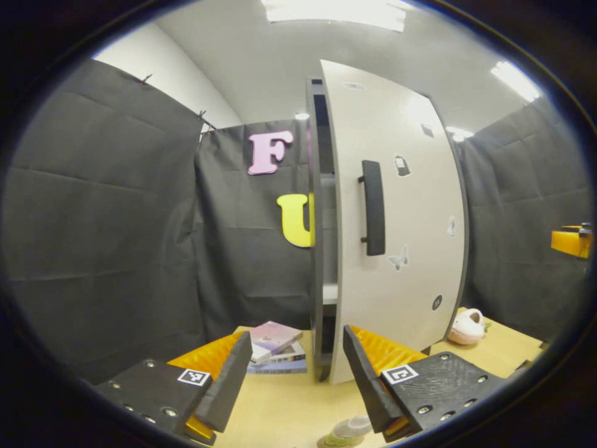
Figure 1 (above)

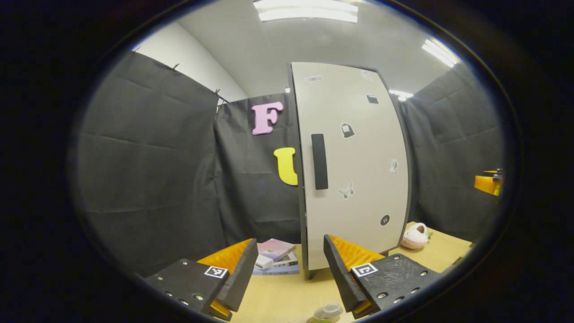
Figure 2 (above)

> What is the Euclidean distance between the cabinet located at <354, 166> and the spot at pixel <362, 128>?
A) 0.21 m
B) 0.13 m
B) 0.13 m
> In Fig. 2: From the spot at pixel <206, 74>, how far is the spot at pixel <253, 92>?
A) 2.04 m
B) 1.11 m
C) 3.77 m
B) 1.11 m
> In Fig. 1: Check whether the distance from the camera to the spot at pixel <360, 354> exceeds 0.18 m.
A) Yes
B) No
B) No
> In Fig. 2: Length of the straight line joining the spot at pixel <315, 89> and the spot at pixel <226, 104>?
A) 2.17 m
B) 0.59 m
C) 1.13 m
C) 1.13 m
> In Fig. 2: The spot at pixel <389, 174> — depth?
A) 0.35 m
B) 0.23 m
A) 0.35 m
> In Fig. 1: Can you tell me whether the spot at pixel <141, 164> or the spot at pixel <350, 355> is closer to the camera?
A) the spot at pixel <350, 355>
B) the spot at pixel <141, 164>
A) the spot at pixel <350, 355>
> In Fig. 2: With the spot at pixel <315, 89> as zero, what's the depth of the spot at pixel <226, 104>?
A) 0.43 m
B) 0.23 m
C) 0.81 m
C) 0.81 m
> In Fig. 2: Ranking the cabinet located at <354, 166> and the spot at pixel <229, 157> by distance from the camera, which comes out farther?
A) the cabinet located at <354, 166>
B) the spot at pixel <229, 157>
B) the spot at pixel <229, 157>
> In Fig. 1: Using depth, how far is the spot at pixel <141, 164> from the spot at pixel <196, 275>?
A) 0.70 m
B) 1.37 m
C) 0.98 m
A) 0.70 m
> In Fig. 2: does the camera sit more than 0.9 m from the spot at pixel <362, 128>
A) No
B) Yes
A) No
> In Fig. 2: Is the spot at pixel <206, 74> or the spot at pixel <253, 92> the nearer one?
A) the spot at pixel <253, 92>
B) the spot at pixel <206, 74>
B) the spot at pixel <206, 74>
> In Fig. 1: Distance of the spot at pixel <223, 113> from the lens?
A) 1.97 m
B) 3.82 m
A) 1.97 m
